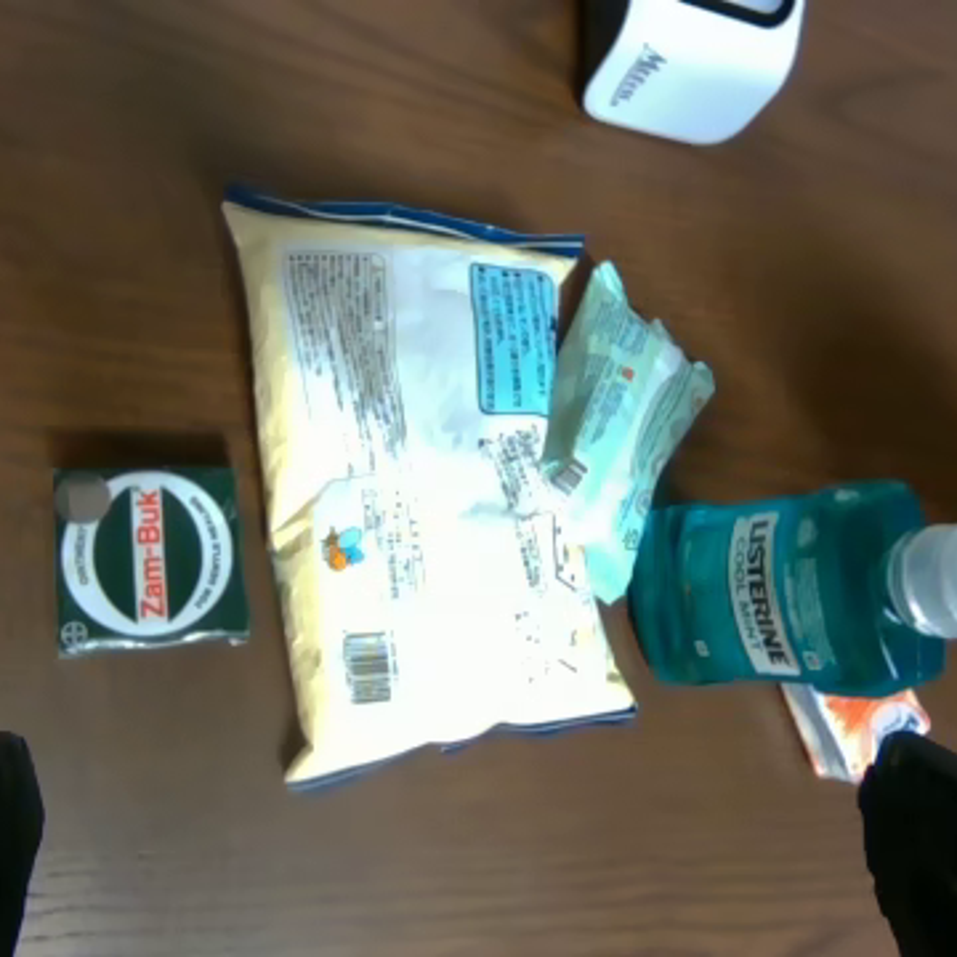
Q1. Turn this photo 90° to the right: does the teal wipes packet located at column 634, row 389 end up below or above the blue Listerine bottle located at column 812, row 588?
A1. above

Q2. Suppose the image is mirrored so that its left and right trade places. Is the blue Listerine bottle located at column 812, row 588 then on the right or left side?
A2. left

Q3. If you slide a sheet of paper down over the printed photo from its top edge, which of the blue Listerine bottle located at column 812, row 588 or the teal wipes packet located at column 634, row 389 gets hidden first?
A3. the teal wipes packet

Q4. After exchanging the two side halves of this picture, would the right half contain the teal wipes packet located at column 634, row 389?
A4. no

